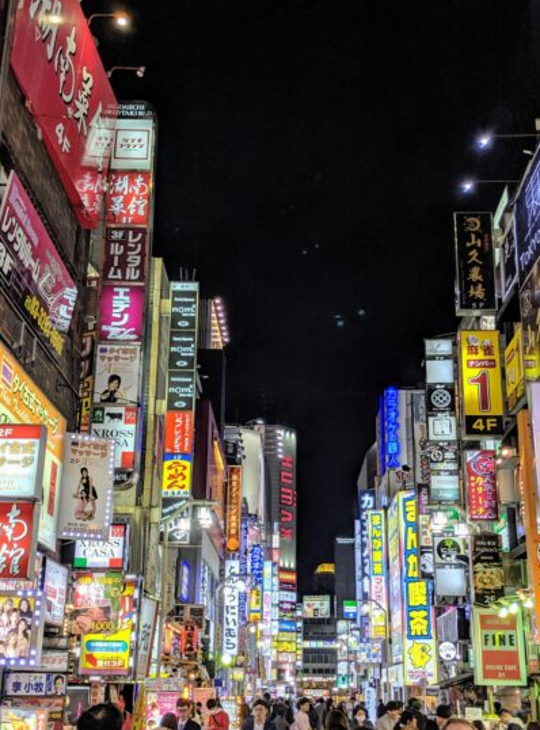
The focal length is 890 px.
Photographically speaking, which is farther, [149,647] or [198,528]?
[198,528]

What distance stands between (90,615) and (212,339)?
54.1 m

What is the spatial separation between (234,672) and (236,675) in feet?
4.00

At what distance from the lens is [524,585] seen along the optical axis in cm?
2684

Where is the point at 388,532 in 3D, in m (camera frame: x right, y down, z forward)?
(7.34, 10.36, 54.65)

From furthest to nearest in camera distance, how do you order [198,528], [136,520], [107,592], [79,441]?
[198,528] > [136,520] > [107,592] > [79,441]

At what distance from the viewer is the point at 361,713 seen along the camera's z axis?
1983cm

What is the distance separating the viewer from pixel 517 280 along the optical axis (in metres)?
25.3

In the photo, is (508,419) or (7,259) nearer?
(7,259)

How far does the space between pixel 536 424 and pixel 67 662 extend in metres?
11.9

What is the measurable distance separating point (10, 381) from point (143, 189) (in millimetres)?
9496

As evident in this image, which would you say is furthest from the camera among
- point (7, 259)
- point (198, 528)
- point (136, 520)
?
point (198, 528)

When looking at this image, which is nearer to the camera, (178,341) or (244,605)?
(178,341)

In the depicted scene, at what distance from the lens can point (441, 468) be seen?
34932 mm

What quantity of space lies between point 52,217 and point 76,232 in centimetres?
222

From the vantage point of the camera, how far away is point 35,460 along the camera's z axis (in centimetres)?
1381

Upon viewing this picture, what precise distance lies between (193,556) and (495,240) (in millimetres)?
27799

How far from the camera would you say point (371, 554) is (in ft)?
194

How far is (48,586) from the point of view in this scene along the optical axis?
691 inches

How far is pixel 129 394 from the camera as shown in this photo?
22.4m

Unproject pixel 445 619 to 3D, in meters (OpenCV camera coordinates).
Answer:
(8.00, 11.58, 40.07)

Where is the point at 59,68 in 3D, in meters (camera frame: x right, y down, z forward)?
(-4.37, -6.12, 18.79)

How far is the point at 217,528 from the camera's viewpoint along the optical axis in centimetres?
6141
